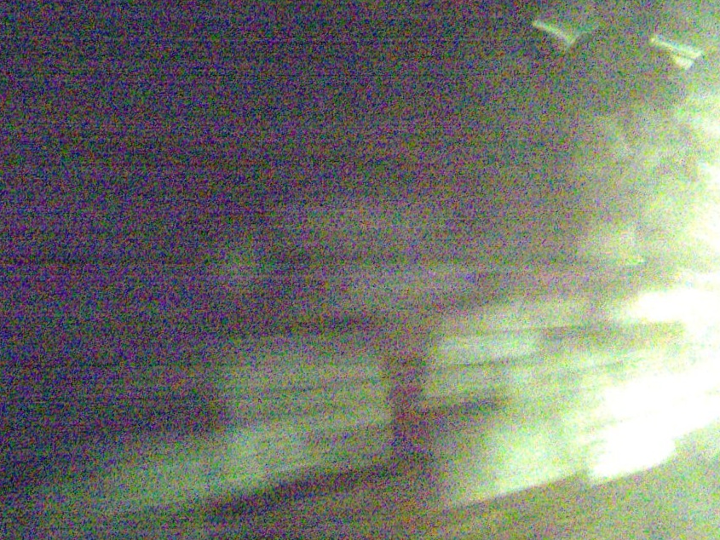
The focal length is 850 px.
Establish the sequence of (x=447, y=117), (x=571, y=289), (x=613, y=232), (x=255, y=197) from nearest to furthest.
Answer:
(x=255, y=197)
(x=447, y=117)
(x=571, y=289)
(x=613, y=232)

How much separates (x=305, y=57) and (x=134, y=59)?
106 cm

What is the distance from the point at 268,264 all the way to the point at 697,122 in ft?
17.4

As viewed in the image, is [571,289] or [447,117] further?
[571,289]

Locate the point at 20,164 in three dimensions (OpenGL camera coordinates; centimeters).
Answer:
(-128, 38, -312)

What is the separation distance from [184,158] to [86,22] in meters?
0.71

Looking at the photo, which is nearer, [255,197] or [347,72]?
[255,197]

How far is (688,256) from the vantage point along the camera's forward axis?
6.64 m

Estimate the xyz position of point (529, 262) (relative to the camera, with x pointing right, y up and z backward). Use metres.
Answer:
(1.05, 0.04, -5.40)

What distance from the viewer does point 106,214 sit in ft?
10.9

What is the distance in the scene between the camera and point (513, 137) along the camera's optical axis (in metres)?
5.35

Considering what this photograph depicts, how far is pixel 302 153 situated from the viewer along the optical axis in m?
4.13

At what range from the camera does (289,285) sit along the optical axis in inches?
153

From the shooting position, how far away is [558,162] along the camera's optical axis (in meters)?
5.73

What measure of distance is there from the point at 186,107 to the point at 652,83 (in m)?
4.77

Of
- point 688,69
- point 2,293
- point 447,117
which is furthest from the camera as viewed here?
point 688,69

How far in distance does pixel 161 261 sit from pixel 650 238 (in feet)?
13.9

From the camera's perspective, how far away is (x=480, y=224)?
196 inches

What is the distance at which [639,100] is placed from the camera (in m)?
6.89

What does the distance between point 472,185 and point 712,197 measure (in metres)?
3.16

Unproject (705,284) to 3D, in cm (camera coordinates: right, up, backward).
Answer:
(273, -11, -691)

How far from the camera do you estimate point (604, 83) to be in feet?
21.7
